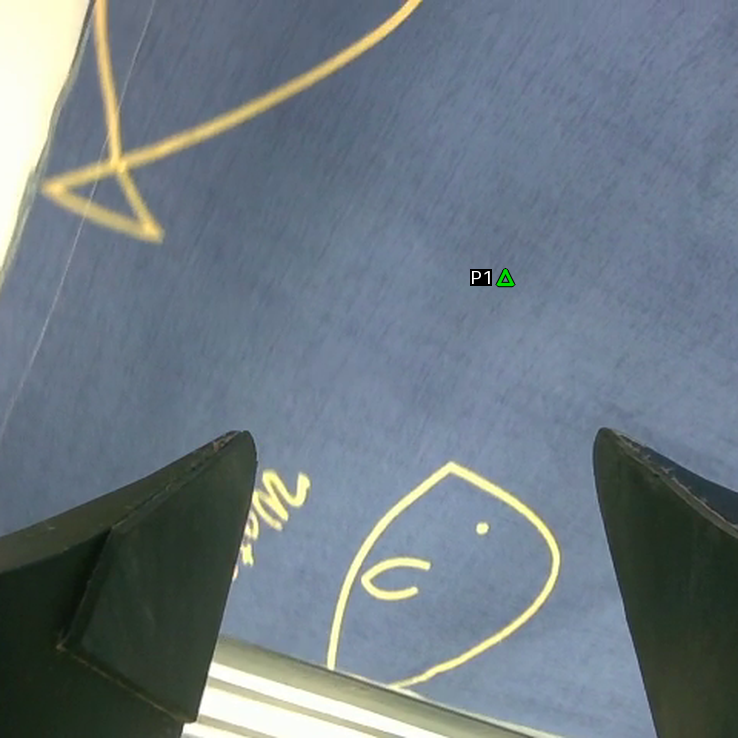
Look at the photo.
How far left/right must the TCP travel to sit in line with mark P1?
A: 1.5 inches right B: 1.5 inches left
A
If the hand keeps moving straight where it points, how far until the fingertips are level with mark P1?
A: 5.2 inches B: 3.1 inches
A
